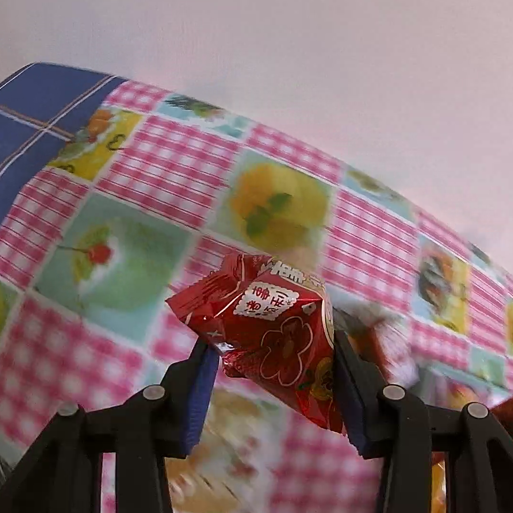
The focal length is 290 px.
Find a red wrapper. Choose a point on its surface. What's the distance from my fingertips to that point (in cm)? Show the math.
Where the fingertips would meet: at (269, 338), depth ≈ 13.1 cm
Red wrapper: at (264, 312), depth ≈ 10.1 cm
Ahead = object depth − fingertip depth = 10.1 − 13.1 = -3.0 cm
Right of the fingertips ≈ -0.2 cm
Down from the fingertips ≈ -1.7 cm
Straight-line distance = √(ahead² + right² + down²) = √((-3.0)² + (-0.2)² + (-1.7)²) = 3.5 cm
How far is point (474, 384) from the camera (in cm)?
29.9
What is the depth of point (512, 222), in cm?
33.7
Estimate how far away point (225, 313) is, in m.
0.097
